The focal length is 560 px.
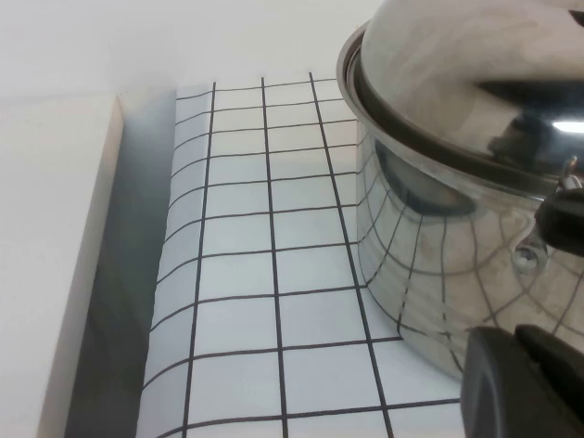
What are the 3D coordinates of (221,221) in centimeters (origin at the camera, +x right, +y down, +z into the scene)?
(-5.2, 0.2, 41.0)

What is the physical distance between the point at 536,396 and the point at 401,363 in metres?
0.225

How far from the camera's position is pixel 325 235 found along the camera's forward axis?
38.8 cm

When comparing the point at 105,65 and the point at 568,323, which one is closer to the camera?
the point at 568,323

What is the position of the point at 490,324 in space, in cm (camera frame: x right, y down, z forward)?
(8.7, 4.6, 24.6)

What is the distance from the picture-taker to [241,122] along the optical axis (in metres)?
0.524

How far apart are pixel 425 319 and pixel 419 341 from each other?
1.9cm

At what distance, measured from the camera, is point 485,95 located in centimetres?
21.0

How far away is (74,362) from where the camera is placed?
13.76 inches

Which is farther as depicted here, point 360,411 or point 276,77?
point 276,77

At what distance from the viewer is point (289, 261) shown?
37.0 centimetres

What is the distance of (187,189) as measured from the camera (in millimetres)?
452

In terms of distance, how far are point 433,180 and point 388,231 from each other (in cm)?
5.8

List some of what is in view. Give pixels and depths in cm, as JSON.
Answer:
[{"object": "pale ledge", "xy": [51, 275], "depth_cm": 38.1}, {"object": "pot", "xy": [440, 264], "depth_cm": 25.2}, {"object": "lid", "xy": [459, 60], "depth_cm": 22.2}]

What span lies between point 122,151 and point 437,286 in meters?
0.470

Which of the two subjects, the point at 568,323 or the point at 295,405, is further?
the point at 295,405

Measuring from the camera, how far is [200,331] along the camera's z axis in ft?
1.080

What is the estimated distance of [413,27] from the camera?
246mm
